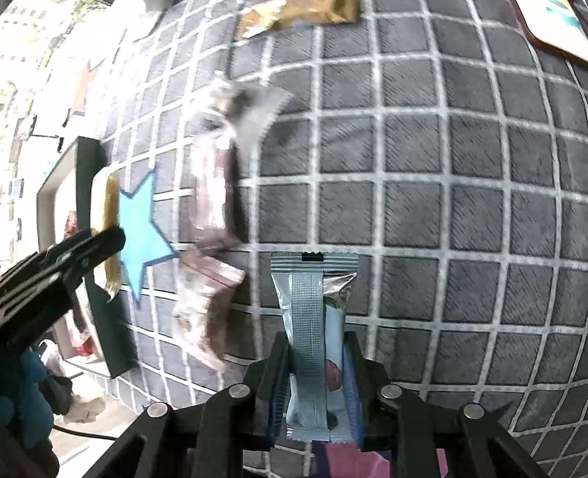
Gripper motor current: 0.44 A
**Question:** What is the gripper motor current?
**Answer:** 0.44 A

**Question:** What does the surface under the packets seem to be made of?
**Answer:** It looks like dark grey fabric with a light grid pattern.

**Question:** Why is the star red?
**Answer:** It isn't red; it's light blue.

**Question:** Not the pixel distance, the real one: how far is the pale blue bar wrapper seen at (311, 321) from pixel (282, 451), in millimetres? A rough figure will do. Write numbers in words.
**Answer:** One hundred forty millimetres.

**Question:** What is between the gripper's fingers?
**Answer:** A shiny, pale blue wrapper

